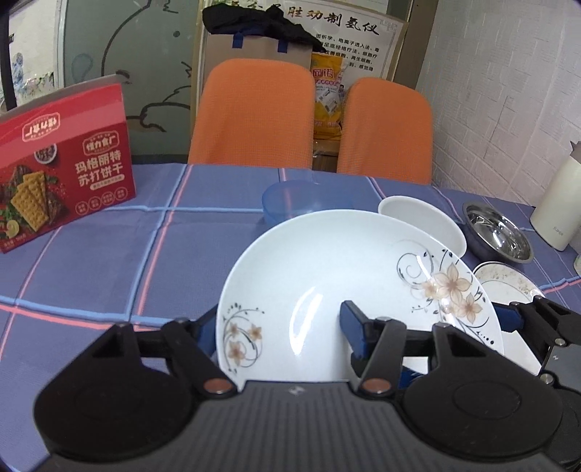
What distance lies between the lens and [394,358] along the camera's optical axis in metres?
0.074

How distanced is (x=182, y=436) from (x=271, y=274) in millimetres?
119

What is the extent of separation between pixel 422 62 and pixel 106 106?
1.363m

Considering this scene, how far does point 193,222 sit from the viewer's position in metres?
0.288

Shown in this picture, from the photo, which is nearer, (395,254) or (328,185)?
(395,254)

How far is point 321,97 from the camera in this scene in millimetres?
1025

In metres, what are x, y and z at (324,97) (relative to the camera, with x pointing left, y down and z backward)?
(-0.101, -0.604, -1.027)

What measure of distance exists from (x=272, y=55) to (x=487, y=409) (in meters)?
1.096

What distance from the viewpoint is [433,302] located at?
172 millimetres

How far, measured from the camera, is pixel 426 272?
179 millimetres

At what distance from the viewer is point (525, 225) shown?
1.503 feet

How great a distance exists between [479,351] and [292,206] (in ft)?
0.862

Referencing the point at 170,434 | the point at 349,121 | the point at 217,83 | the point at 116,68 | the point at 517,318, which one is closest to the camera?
the point at 170,434

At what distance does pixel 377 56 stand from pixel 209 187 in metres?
1.149

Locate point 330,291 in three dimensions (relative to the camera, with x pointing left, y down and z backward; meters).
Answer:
(-0.019, 0.032, -0.170)

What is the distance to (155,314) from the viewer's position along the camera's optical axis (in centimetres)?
19.6

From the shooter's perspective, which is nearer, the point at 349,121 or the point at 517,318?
the point at 517,318

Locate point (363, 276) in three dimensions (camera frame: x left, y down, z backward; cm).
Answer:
(-4.3, 2.4, -18.0)

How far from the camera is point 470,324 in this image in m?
0.153

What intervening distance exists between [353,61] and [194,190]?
1.103 m

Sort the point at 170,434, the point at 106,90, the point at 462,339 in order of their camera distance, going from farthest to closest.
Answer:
the point at 106,90, the point at 462,339, the point at 170,434

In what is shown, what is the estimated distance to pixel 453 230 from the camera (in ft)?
0.959

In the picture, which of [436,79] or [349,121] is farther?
[436,79]
